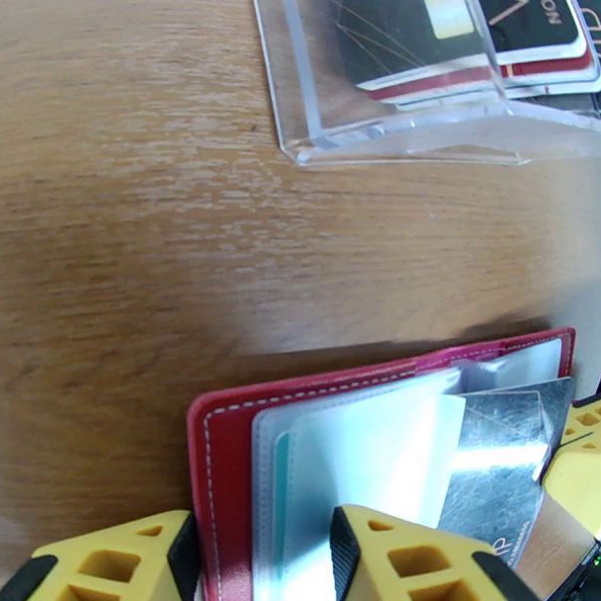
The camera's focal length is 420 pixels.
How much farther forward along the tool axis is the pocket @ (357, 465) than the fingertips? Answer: 7 millimetres
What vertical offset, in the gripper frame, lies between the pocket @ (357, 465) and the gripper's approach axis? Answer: 10 millimetres up
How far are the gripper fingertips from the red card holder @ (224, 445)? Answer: 26 millimetres
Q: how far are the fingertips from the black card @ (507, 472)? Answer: 72 millimetres
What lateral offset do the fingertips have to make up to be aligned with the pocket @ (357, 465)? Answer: 18 millimetres right
